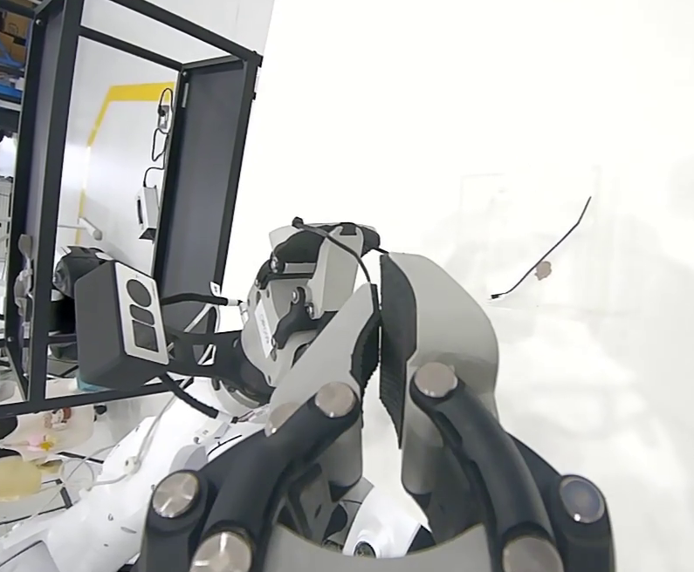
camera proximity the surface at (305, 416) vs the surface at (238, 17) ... the surface at (305, 416)
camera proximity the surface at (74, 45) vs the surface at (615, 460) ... the surface at (615, 460)
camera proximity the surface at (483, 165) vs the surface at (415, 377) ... the surface at (415, 377)
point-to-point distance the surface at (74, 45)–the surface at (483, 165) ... 0.801 metres
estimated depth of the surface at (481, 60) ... 0.322 metres
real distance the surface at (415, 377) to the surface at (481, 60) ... 0.327 metres
